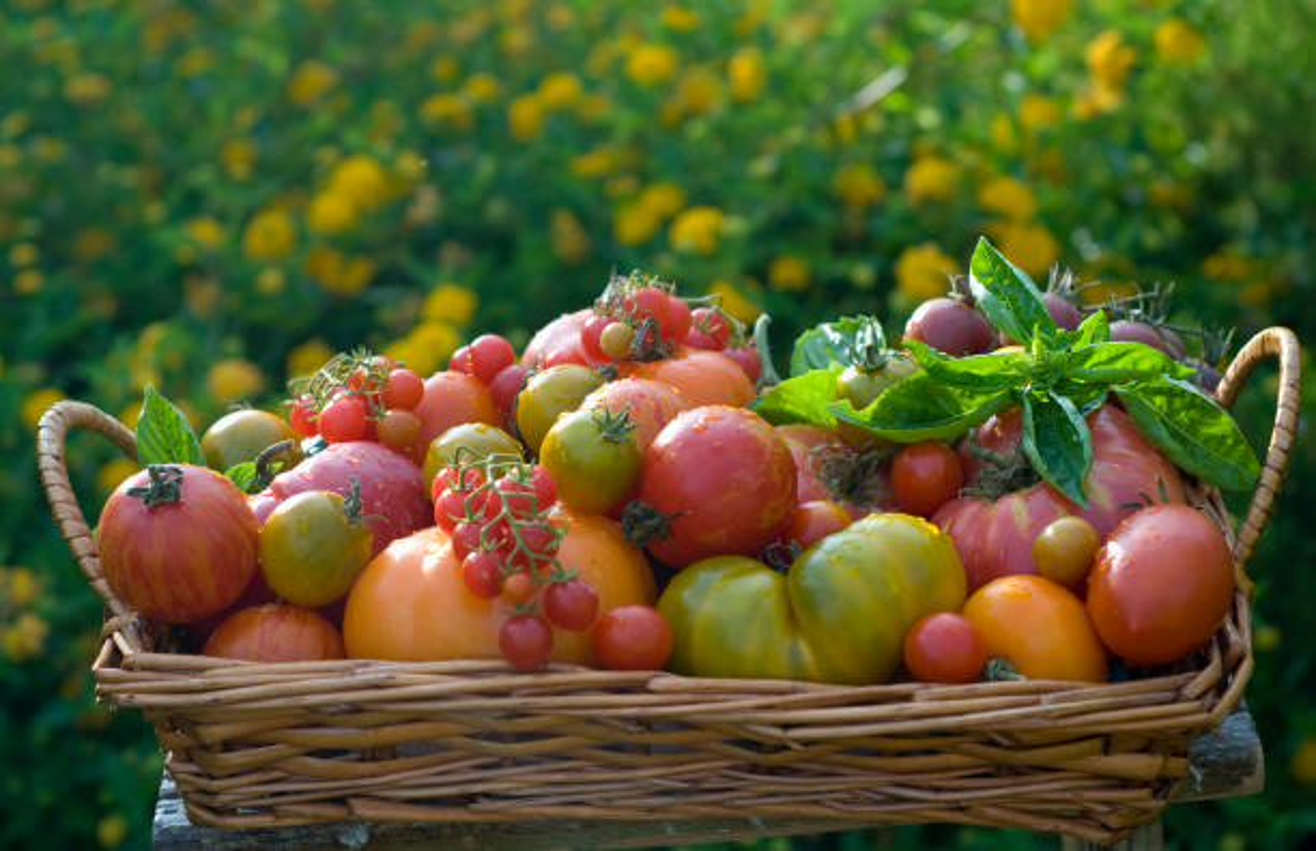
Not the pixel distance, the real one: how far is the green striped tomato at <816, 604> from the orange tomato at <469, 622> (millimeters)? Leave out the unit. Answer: 137
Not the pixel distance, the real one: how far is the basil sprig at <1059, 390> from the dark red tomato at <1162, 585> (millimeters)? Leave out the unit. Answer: 121
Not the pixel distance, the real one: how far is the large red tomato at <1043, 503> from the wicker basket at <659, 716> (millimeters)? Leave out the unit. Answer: 198
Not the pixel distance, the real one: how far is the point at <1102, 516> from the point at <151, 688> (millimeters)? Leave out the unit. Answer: 390
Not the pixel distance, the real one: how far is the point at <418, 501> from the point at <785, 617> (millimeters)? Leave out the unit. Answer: 182
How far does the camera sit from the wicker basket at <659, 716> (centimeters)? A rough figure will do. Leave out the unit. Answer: 80
